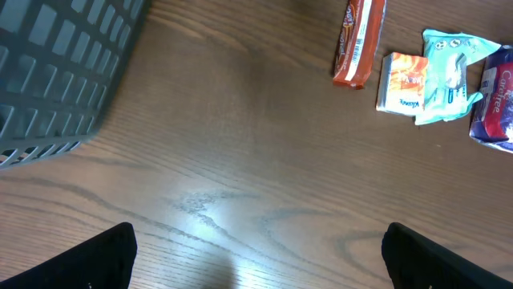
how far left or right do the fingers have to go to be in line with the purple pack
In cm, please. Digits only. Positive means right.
29.5
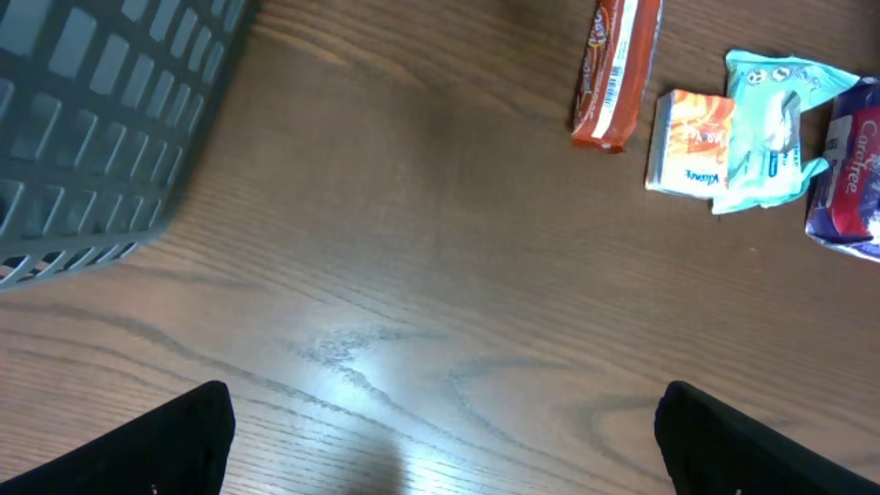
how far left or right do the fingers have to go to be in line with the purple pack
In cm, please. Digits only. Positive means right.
29.5
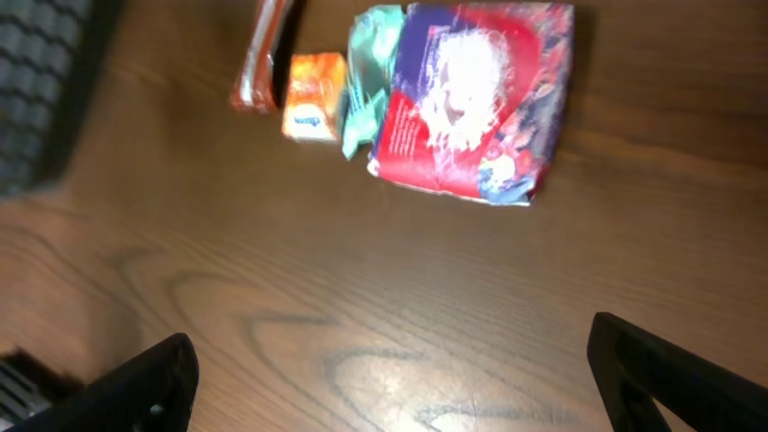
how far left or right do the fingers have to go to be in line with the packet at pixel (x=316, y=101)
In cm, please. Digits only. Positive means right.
-5.6
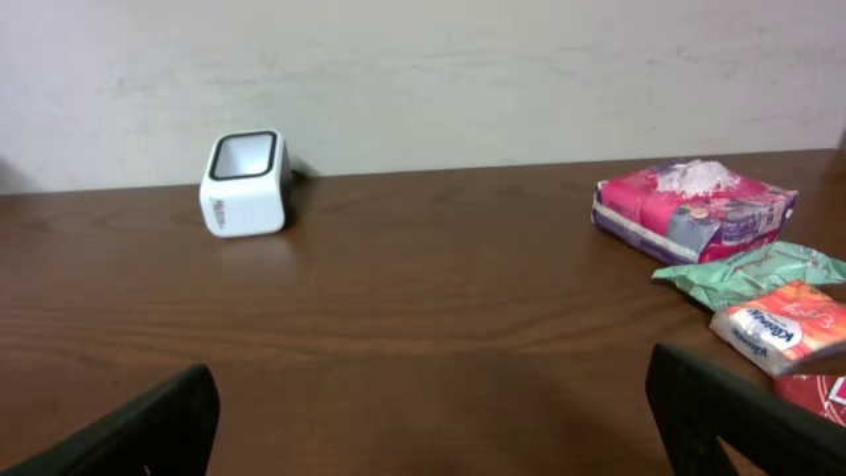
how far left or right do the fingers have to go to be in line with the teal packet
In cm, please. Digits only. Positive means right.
23.2
